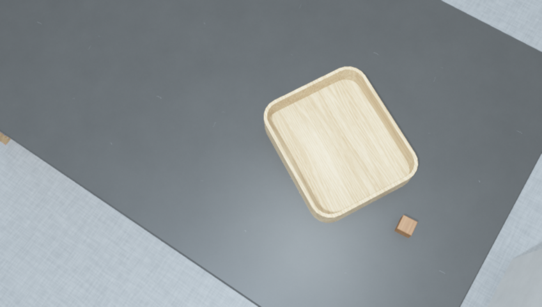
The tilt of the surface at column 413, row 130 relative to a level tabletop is 0°.
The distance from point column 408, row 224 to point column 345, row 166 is 4.4 inches.
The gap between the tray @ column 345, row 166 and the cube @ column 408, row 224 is 1.4 inches.
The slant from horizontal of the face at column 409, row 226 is 0°.
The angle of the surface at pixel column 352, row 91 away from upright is 90°.
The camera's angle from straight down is 18°.
